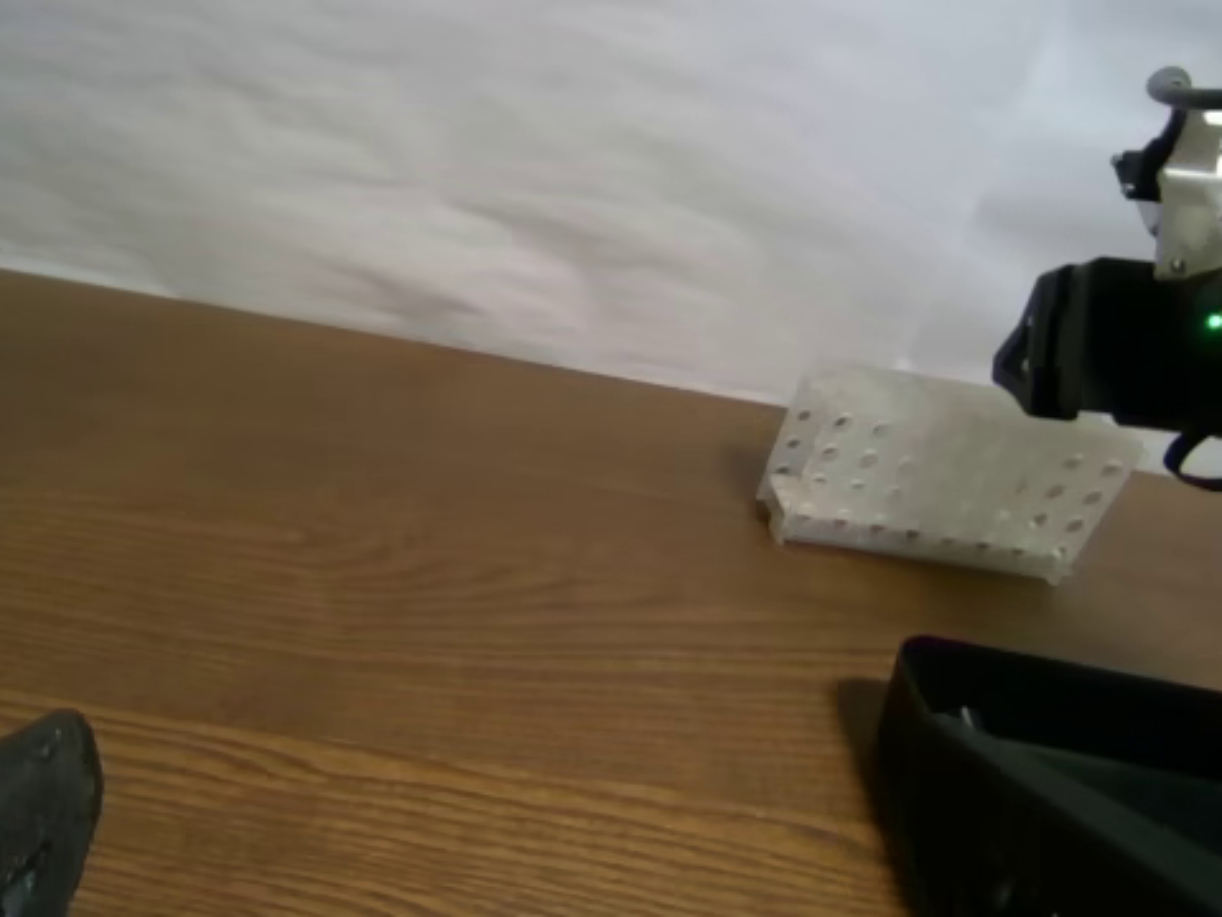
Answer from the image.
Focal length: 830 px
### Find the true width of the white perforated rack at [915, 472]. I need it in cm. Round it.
10

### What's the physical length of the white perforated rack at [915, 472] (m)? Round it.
0.19

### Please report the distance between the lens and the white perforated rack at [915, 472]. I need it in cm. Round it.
46

